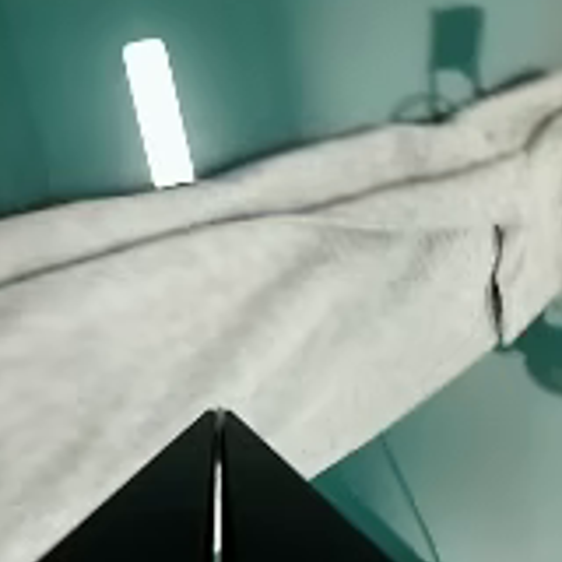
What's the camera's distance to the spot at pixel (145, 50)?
31.3 cm
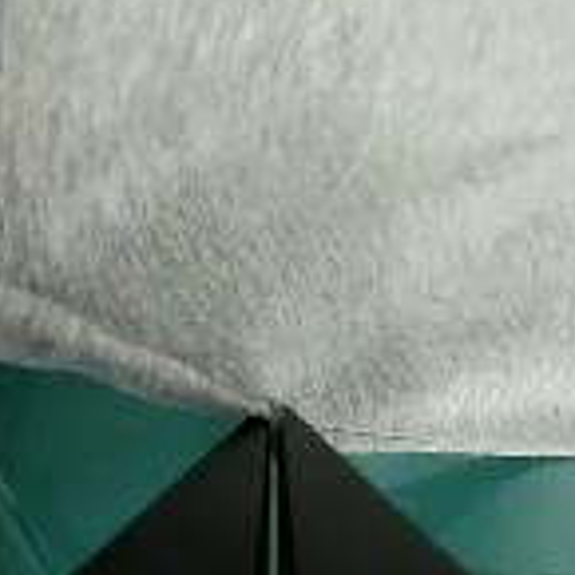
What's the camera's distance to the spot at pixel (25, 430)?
23.1 cm
